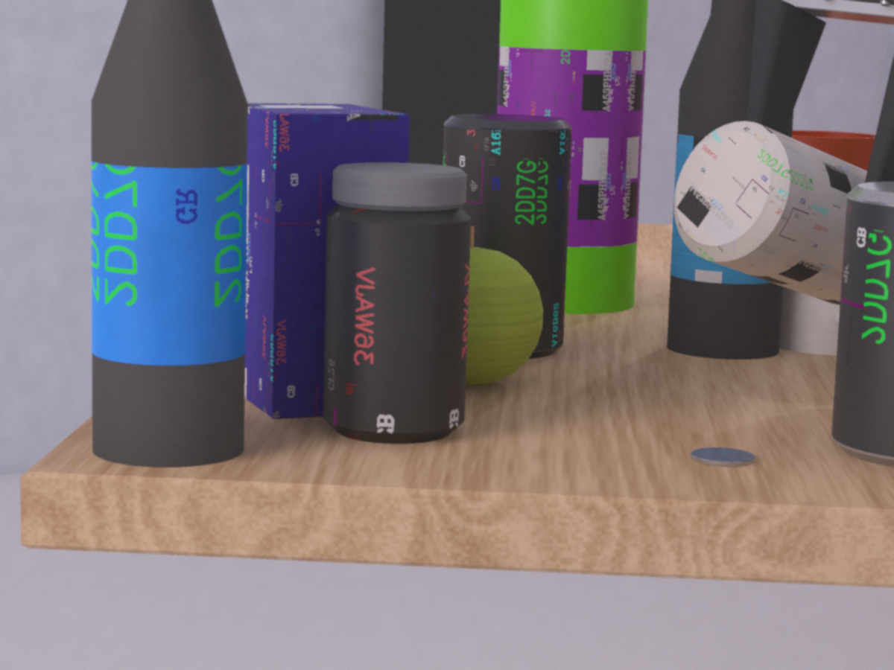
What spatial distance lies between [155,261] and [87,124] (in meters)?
2.885

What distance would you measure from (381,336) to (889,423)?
206mm

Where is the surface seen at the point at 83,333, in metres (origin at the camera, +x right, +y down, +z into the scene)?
(-0.689, -0.004, 3.580)

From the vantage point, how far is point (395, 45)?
3787mm

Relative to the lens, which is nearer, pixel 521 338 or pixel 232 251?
pixel 232 251

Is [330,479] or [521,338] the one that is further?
[521,338]

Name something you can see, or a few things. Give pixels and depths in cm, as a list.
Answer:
- jar (396, 302): 76.0 cm

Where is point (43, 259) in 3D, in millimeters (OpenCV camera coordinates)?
(-749, -140, 3511)

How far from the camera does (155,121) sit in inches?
27.68

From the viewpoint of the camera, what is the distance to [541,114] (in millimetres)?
1105

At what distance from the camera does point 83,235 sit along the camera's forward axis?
3.549 meters

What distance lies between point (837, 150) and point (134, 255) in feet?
1.726

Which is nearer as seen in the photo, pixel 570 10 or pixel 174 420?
pixel 174 420

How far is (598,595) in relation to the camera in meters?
2.910

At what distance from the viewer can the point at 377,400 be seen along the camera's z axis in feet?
2.517

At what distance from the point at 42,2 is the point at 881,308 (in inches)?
113.77

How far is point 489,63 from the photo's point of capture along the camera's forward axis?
12.408 ft

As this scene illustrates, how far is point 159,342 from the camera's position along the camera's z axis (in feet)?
2.353
